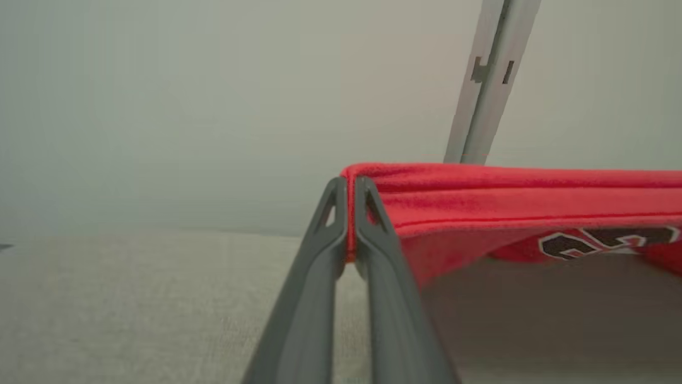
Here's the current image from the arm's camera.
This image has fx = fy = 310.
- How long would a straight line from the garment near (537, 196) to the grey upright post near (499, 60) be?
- Close to 378 mm.
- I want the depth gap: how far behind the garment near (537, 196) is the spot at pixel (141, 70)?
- 308 mm, approximately.
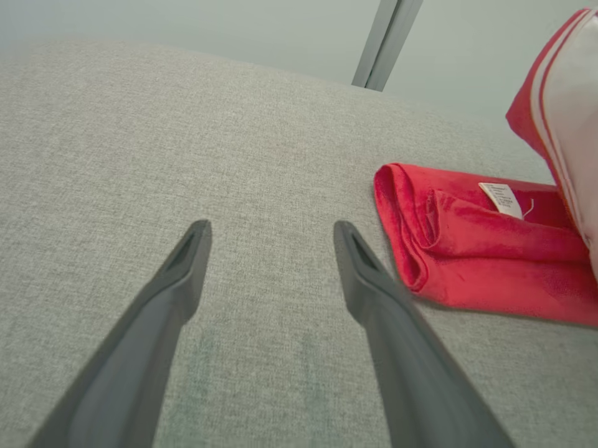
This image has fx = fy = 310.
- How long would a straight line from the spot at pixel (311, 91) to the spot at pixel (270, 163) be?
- Close to 162 mm.
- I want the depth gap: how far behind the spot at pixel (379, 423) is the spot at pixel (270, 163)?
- 87 mm, approximately.
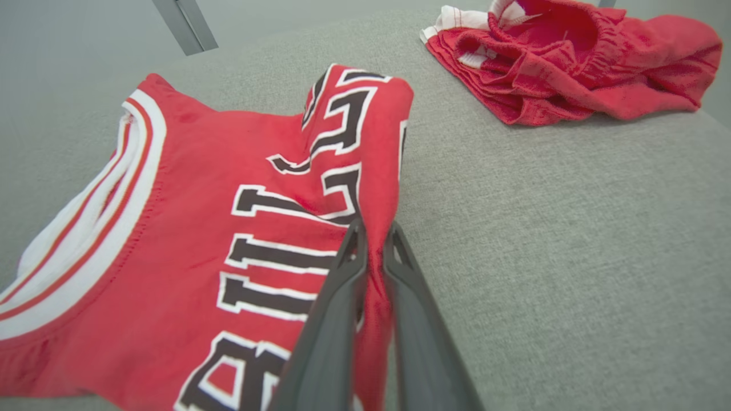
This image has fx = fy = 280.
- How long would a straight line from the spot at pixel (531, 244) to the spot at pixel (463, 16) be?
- Close to 212 mm.
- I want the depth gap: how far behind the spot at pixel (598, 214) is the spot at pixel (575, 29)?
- 34 mm, approximately.
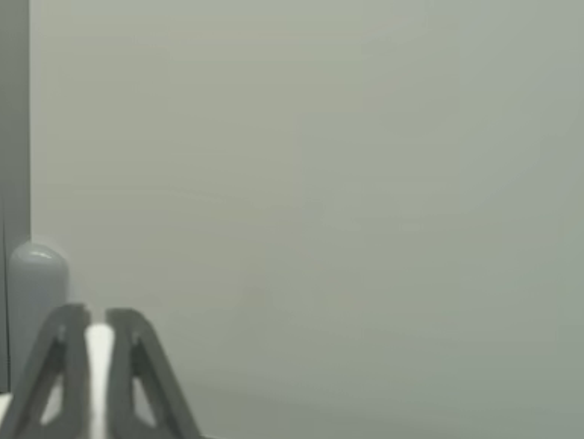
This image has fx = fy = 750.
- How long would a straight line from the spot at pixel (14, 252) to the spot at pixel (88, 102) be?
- Close to 121 mm.
